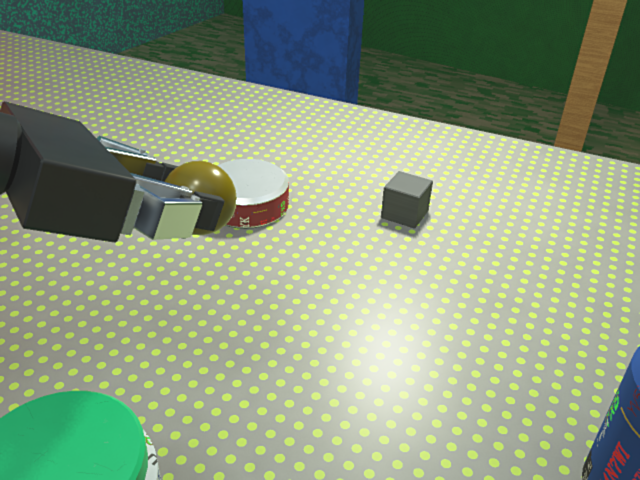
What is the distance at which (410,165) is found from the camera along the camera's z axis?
73.2 centimetres

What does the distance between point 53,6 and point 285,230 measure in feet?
9.551

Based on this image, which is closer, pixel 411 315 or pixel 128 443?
pixel 128 443

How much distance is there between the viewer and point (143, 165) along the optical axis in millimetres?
395

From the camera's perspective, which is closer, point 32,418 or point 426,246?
point 32,418

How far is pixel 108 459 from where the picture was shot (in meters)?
0.288

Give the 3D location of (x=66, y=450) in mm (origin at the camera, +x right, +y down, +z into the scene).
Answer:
(-116, 96, 291)

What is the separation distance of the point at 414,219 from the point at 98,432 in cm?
39.4

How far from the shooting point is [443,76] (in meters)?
3.306

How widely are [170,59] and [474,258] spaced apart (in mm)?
3110

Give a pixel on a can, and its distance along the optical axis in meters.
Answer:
(257,192), 0.610 meters

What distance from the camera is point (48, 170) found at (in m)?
0.285

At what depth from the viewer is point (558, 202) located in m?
0.677

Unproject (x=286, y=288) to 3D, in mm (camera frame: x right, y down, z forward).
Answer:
(-29, 42, 551)

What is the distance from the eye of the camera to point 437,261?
588mm

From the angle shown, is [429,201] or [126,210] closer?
[126,210]

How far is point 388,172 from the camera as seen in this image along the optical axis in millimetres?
718

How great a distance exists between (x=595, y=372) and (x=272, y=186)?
32.7 centimetres
